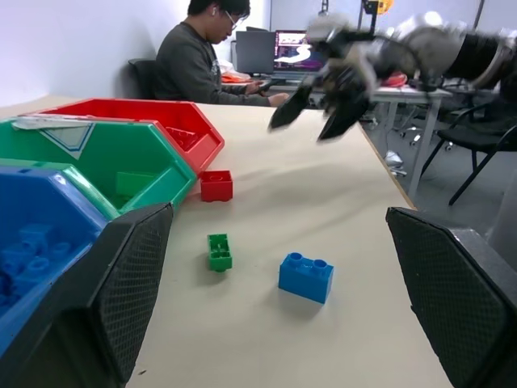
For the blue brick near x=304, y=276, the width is 3.5 cm.
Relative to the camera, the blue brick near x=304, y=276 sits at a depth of 20.6 cm.
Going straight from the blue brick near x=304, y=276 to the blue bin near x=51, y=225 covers 15.6 cm.
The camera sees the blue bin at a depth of 18.2 cm.
